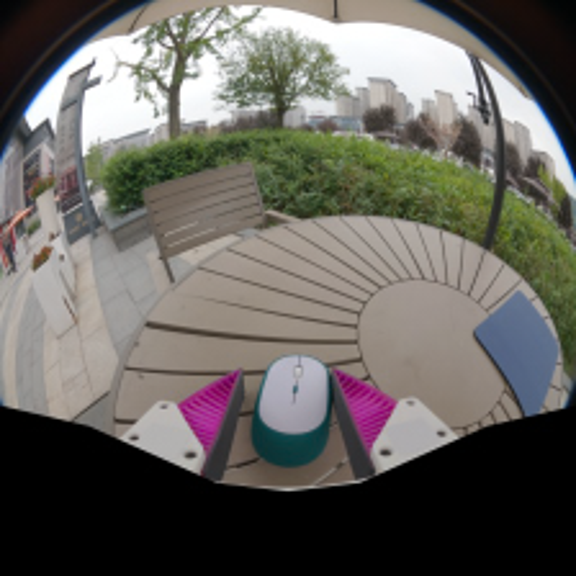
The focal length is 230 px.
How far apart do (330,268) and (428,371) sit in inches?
8.25

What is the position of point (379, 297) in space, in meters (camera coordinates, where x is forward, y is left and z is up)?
(0.286, -0.122, -0.013)

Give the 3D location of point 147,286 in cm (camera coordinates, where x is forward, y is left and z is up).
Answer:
(157.0, 114.0, 0.3)

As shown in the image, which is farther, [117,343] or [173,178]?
[173,178]

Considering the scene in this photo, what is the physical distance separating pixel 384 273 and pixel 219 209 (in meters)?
0.697

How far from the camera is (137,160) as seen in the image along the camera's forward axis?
1.991 meters

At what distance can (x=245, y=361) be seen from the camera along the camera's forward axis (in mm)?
215

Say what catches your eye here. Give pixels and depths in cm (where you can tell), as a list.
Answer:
- green hedge (387, 176)
- wooden bench (207, 212): 78.7 cm
- round slatted wooden table (284, 297): 29.3 cm

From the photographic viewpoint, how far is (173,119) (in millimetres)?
2951

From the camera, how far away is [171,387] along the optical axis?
18.6 centimetres

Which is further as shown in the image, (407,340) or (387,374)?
(407,340)

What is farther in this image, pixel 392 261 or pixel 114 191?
pixel 114 191

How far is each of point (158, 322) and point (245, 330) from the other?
12.3cm

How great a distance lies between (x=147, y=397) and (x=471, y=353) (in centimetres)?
36.5

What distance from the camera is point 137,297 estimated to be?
146.9cm

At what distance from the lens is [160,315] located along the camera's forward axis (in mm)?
269

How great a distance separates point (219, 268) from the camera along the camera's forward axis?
35.5 centimetres

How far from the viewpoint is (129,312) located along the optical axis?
1.334 metres
